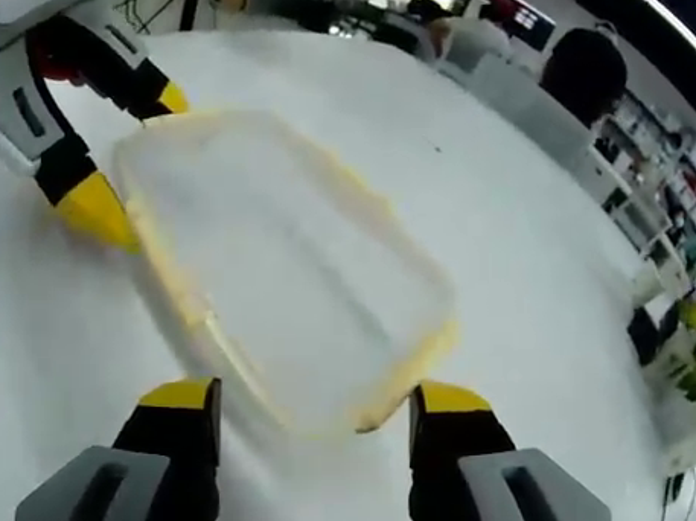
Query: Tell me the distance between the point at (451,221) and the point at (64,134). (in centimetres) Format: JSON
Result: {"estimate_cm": 31.9}
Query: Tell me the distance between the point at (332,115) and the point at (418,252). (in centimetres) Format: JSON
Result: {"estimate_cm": 22.0}
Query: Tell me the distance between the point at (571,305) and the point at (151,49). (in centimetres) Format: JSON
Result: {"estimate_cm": 69.5}
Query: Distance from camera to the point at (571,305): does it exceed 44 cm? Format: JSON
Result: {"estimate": false}
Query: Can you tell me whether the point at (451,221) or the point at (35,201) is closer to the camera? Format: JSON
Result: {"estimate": "point at (35,201)"}
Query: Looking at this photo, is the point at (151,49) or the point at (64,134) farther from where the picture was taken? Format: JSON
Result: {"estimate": "point at (151,49)"}
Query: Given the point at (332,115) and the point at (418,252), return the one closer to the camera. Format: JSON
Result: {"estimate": "point at (418,252)"}
